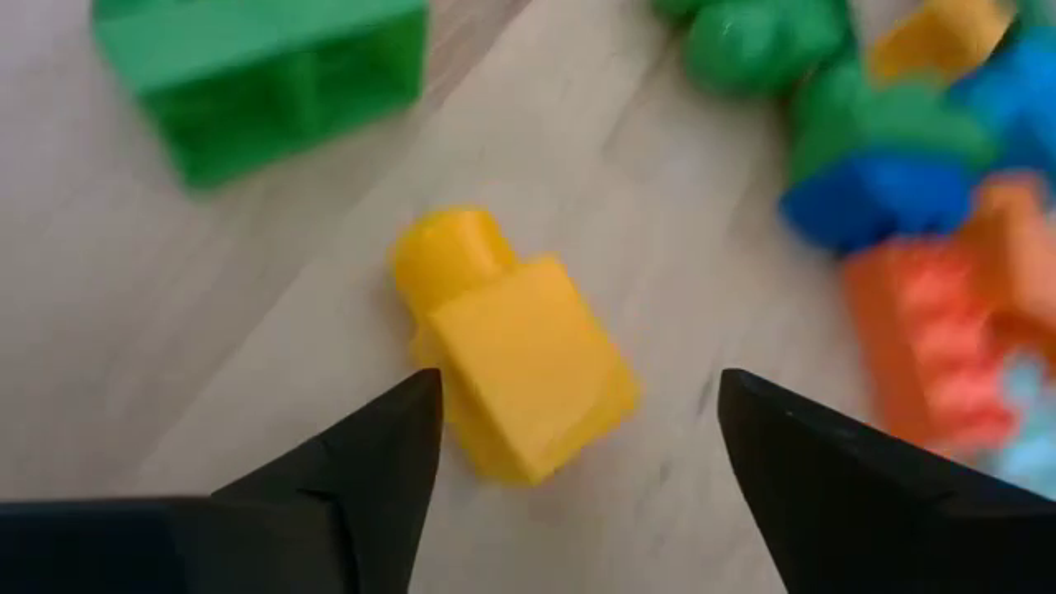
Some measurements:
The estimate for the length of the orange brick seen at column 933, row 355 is 67 millimeters.
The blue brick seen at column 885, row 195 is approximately 29 millimeters in width.
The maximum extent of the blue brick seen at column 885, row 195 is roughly 66 millimeters.
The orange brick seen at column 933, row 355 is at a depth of 161 millimeters.
